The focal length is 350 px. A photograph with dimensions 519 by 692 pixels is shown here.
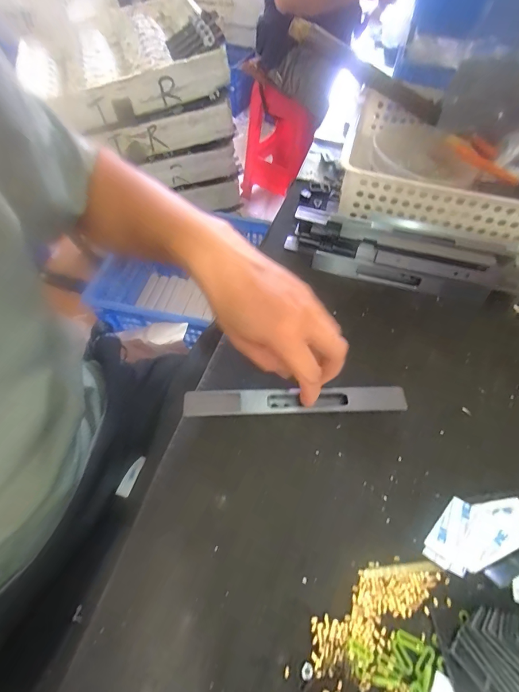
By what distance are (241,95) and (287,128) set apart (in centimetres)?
69.4

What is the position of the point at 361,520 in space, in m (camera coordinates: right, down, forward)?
(0.086, 0.147, 0.294)

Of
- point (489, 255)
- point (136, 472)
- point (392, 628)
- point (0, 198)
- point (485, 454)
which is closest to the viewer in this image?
point (0, 198)

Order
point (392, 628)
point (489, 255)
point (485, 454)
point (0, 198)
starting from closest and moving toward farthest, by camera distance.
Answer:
point (0, 198) < point (392, 628) < point (485, 454) < point (489, 255)

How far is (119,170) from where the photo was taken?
35.2 cm

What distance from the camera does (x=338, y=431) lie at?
330mm

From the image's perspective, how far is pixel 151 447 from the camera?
1.615ft

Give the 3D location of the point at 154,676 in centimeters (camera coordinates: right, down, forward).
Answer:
(-7.1, 22.4, 23.6)

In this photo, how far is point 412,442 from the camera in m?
0.329

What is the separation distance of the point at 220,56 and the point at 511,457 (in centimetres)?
94.5

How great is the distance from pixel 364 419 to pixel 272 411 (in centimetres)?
9.1

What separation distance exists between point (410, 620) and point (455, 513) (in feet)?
0.293

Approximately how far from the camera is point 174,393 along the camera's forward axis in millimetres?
521

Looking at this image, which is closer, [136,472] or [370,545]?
[370,545]

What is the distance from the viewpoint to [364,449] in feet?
1.063

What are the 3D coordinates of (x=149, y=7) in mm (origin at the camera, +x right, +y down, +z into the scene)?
(-318, -982, 1008)

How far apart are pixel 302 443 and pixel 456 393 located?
17.0cm

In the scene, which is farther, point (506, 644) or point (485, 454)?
point (485, 454)

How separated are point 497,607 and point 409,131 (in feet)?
1.894

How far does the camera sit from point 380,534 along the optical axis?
0.288 m

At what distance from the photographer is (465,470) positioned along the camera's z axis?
0.317 metres

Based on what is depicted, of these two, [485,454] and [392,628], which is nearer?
[392,628]

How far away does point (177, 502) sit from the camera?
0.293 meters
